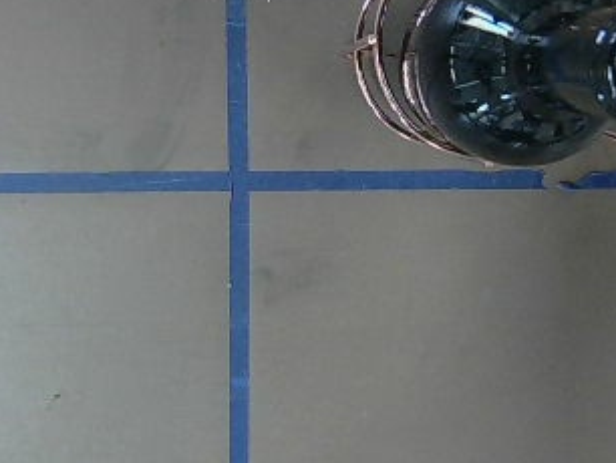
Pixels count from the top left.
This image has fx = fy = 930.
The spot at pixel (194, 441) appears at a camera distance of 48.3 centimetres.
The spot at pixel (194, 441) and the spot at pixel (355, 214) sit about 14.4 centimetres from each other.
The distance separating the spot at pixel (101, 359) and the spot at pixel (548, 353) is roughly 23.0 centimetres.
The estimated depth of the spot at pixel (101, 359) from the camera is 47.4 centimetres.
The distance from the camera to the spot at pixel (226, 351) is 47.7 centimetres.
The Euclidean distance from the spot at pixel (566, 272) to the spot at pixel (226, 351) measures 17.9 centimetres.
The spot at pixel (355, 214) appears at a camera distance of 46.9 centimetres.
